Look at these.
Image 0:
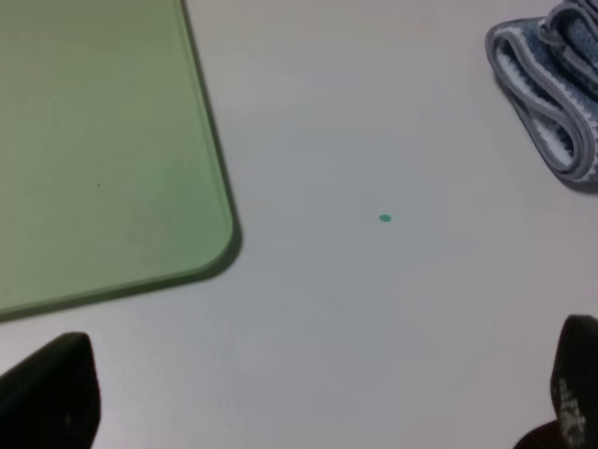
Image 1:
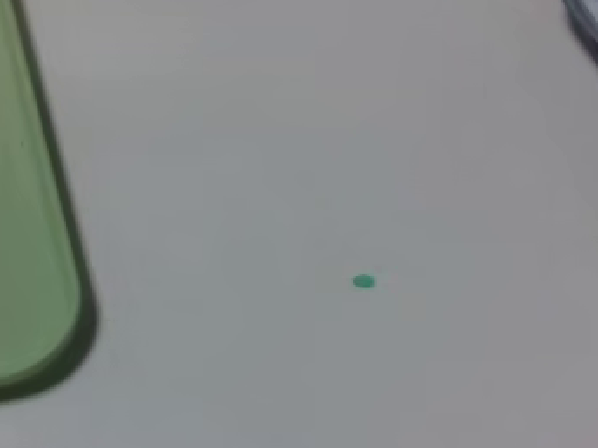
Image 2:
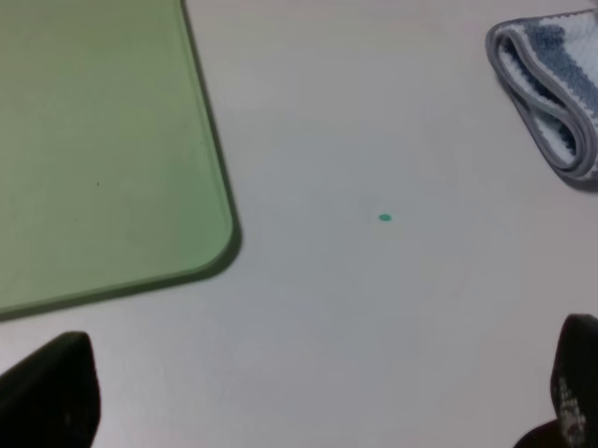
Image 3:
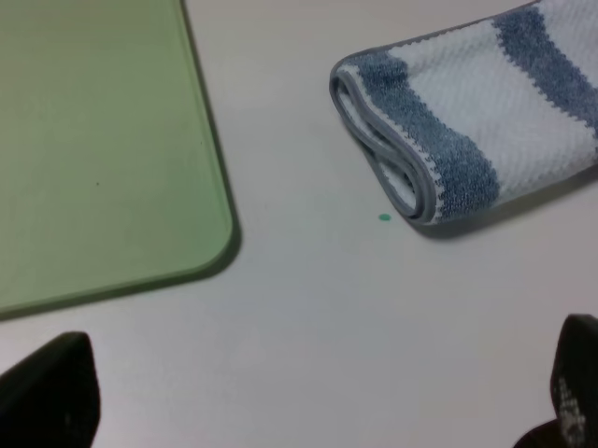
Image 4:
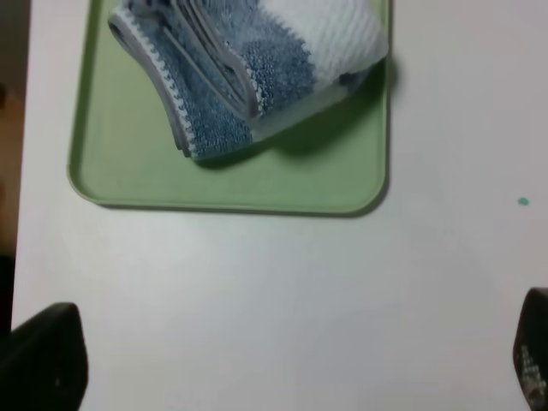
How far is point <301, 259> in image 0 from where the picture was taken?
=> 0.383 meters from the camera.
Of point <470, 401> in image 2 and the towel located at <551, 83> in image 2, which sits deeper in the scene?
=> the towel located at <551, 83> in image 2
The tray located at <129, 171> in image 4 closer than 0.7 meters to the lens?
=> yes
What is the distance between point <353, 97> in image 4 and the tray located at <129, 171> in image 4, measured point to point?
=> Roughly 0.196 meters in a straight line.
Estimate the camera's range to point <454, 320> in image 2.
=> It's about 0.366 meters away.
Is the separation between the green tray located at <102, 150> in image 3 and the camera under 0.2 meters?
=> no
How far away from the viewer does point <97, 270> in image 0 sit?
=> 0.365 meters from the camera.
